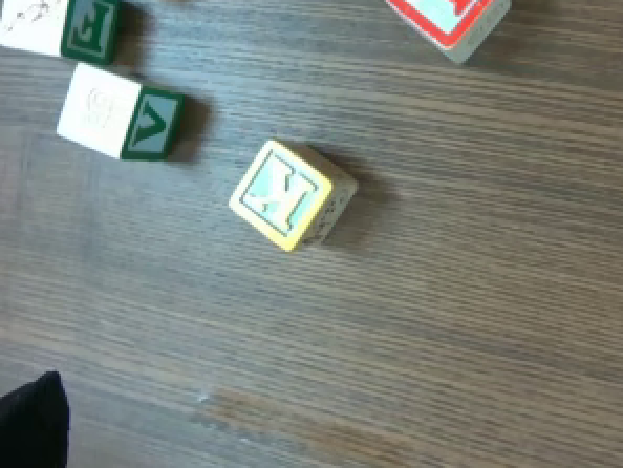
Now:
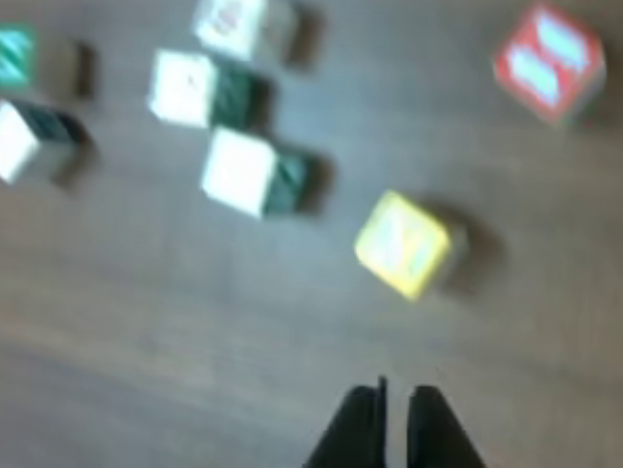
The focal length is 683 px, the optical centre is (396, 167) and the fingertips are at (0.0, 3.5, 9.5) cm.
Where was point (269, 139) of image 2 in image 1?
[137, 74]
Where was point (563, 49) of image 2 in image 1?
out of view
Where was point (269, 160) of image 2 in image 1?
[136, 98]
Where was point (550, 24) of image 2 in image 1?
out of view
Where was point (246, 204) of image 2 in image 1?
[109, 148]
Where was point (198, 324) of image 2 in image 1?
[56, 283]
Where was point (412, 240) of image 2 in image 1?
[293, 191]
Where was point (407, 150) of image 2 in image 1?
[293, 88]
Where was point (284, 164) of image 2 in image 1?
[153, 103]
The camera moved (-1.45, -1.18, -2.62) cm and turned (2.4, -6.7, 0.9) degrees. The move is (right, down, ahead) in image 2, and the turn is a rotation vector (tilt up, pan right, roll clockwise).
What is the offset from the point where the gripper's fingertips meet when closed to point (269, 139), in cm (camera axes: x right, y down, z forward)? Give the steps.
In image 1: (137, 74)
Lens distortion: small
With the camera's turn undone = (137, 74) rotated by (-2.4, 6.7, -0.9) degrees = (225, 109)
Shift in x = 225 - 269 = -44 px
Pixels from centre = 225 - 396 = -171 px
Depth = (focal length * move right - pixels from centre * move ahead) / shift = (683 * (-1.45) - (-171) * (-2.62)) / (-44) = (-990.35 - 448.02) / (-44) = -1438.37 / (-44) = 32.7 cm
Right of the camera = (x - centre x) * depth / focal length = (269 - 396) * 32.7 / 683 = -6.1 cm
Down from the camera = (y - centre y) * depth / focal length = (139 - 167) * 32.7 / 683 = -1.3 cm
Offset = (right, down, depth) - fingertips = (-6.1, -1.3, 32.7) - (0.0, 3.5, 9.5) = (-6.1, -4.8, 23.2) cm
Between the fingers? no
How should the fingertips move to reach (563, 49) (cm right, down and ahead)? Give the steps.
In image 1: out of view, so can't triangulate
Depth ~ 25.0 cm
Right of the camera = (x - centre x) * depth / focal length = (563 - 396) * 25.0 / 683 = 6.1 cm
Down from the camera = (y - centre y) * depth / focal length = (49 - 167) * 25.0 / 683 = -4.3 cm
Offset = (right, down, depth) - fingertips = (6.1, -4.3, 25.0) - (0.0, 3.5, 9.5) = (6.1, -7.8, 15.5) cm
Between the fingers? no
